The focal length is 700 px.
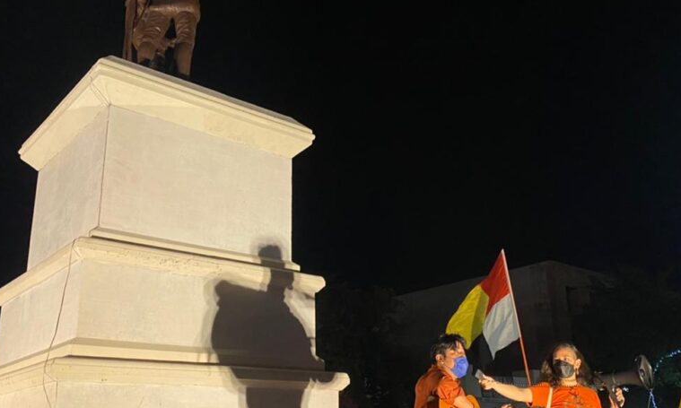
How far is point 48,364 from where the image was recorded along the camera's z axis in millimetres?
4048

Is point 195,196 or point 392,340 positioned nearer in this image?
point 195,196

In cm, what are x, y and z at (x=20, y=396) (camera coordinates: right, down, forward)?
(-208, 125, 450)

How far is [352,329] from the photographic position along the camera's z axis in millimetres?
28926

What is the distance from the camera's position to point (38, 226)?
5.80 meters

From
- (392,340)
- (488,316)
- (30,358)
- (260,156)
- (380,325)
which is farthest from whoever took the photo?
(392,340)

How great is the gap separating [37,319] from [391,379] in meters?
25.7

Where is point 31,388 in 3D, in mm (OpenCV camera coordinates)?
(-1925, 1154, 4329)

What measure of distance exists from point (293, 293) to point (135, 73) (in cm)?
203

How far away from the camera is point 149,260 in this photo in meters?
4.74

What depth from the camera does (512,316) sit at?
6.70m

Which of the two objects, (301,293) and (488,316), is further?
(488,316)

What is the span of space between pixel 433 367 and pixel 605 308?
31.0 metres

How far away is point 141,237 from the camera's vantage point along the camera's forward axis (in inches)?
191

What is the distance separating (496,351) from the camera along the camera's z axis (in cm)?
680

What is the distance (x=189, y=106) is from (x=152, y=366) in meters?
2.04

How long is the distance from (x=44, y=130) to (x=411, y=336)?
1472 inches

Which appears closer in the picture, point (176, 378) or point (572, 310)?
point (176, 378)

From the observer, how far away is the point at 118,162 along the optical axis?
4.96 metres

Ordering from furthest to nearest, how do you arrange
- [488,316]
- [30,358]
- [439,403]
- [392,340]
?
[392,340] > [488,316] > [30,358] > [439,403]

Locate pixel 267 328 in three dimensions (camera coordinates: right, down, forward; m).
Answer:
(-0.54, 0.94, 5.21)

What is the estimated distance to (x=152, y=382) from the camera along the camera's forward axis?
14.4ft

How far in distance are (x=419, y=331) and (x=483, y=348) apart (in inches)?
1359
